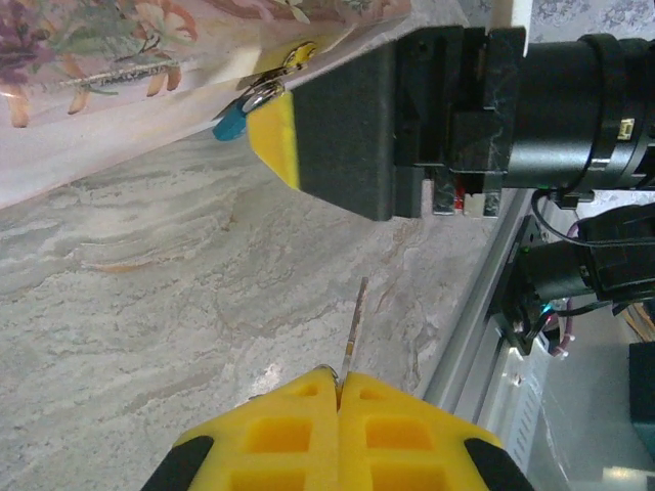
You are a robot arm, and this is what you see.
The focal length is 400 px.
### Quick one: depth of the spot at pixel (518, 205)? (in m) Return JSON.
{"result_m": 0.520}

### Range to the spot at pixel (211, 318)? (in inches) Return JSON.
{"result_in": 7.6}

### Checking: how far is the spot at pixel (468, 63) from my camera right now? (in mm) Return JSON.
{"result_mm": 126}

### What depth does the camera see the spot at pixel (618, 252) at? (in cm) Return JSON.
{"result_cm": 36.4}

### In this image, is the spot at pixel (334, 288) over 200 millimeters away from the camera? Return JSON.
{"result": true}

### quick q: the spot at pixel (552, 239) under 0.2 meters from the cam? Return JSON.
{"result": false}

